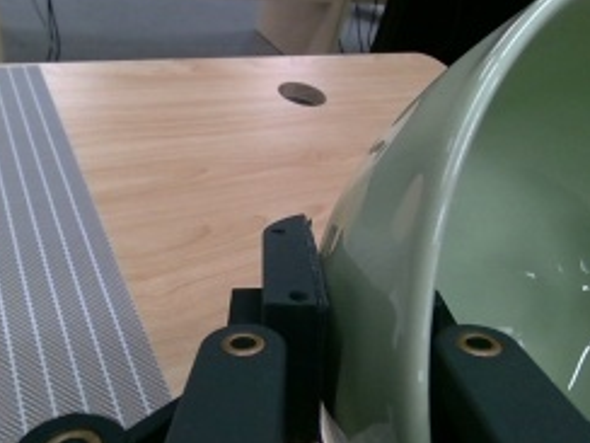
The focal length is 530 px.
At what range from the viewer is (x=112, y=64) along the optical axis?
49.1 cm

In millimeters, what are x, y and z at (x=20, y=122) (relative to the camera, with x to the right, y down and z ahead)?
(-207, -75, 388)

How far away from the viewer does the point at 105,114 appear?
42.1 centimetres

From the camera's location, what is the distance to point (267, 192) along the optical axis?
0.389 metres

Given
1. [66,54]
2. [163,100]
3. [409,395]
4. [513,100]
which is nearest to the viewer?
[409,395]

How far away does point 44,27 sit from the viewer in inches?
67.16

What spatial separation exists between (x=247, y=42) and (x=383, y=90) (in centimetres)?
193.0

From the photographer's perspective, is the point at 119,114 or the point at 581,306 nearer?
the point at 581,306

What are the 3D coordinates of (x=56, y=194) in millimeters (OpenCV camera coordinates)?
(-155, -17, 335)

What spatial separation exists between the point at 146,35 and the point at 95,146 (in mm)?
1988

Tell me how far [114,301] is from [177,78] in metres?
0.282

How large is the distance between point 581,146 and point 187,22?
2.475 metres

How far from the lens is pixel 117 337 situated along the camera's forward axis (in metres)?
0.264

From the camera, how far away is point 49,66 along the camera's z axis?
46.2cm

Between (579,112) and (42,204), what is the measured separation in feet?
1.005

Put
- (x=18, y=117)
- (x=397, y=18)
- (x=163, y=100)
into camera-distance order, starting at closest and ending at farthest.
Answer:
1. (x=18, y=117)
2. (x=163, y=100)
3. (x=397, y=18)

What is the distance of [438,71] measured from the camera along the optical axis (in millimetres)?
669

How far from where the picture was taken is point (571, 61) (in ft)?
0.339

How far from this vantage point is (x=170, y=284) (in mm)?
300

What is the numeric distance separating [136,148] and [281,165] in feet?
0.372

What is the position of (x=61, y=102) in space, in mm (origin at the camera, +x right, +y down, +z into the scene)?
(-190, -96, 421)

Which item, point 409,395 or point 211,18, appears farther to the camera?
point 211,18

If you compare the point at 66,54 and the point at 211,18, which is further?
the point at 211,18
